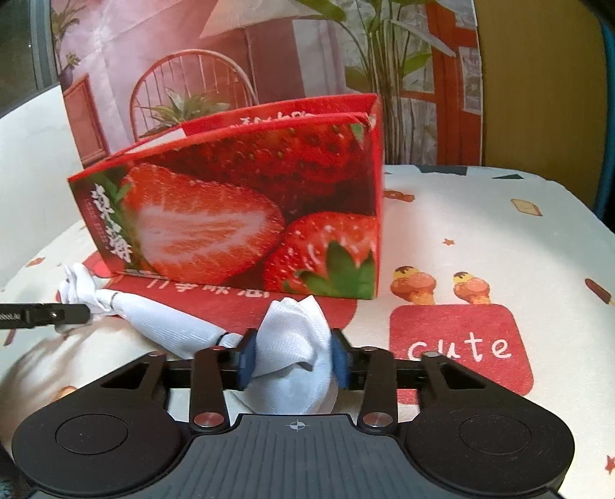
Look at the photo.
In camera coordinates, the spot at pixel [102, 353] has a depth of 7.9 inches.
The straight-line distance between the spot at pixel [437, 286] and the spot at pixel [210, 161] is 7.7 inches.
Of the two, the spot at pixel [166, 234] and the spot at pixel [210, 161], the one nearest the camera is the spot at pixel [210, 161].
The spot at pixel [190, 280] has a depth from the camera of 10.4 inches.
In camera coordinates, the spot at pixel [435, 381] has a depth of 2.8 inches.
